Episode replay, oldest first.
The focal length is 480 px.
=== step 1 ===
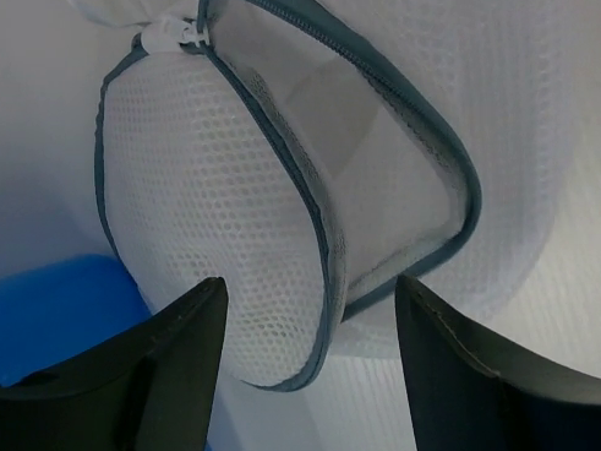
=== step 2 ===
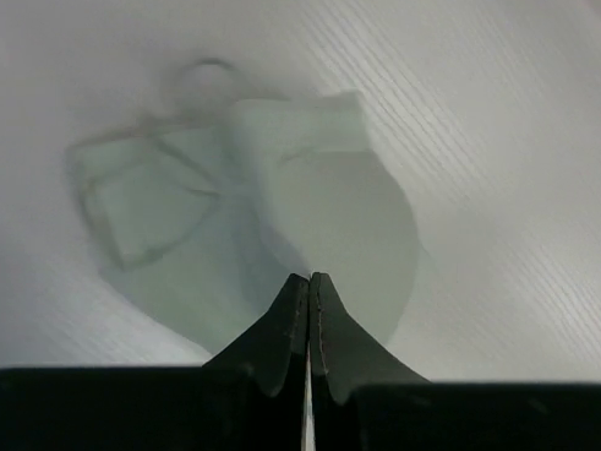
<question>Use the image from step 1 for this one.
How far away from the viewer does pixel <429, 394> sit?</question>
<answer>10.4 centimeters</answer>
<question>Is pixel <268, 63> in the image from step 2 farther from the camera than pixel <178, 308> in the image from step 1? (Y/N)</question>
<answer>Y</answer>
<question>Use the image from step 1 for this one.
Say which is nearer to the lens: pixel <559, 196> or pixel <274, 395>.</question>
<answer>Pixel <559, 196></answer>
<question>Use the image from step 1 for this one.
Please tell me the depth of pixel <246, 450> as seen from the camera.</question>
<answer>29.8 centimeters</answer>
